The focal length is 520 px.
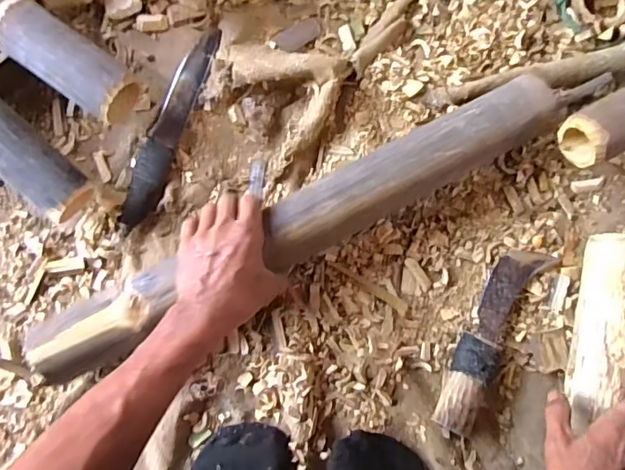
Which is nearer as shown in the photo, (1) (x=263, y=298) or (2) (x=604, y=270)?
(1) (x=263, y=298)

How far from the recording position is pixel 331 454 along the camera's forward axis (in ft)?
1.967

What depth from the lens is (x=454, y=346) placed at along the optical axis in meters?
0.622

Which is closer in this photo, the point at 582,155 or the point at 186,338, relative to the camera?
the point at 186,338

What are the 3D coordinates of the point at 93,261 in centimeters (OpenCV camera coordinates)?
(-26.0, 3.1, 61.2)

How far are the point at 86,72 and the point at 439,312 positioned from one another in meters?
0.473

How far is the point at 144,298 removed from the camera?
1.753 ft

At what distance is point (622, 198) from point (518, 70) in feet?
0.666

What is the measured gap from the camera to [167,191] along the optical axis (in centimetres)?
61.4

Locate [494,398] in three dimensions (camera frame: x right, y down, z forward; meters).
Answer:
(0.221, 0.198, 0.625)

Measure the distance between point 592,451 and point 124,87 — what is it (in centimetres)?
57.8

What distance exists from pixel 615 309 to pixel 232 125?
0.487 m

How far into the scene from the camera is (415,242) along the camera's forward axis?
2.057 ft

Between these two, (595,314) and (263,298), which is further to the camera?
(595,314)

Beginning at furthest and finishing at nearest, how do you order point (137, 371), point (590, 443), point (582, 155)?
point (582, 155) → point (590, 443) → point (137, 371)

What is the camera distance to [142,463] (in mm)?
609

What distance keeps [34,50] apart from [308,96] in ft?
0.971

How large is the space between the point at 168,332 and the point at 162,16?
1.290 ft

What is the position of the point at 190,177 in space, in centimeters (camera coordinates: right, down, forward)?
(-14.7, -7.0, 62.3)

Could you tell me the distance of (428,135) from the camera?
56.7 centimetres

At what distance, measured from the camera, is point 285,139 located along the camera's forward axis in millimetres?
637

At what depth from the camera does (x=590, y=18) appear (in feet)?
2.046

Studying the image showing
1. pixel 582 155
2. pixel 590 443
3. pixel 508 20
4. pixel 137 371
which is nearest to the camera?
pixel 137 371
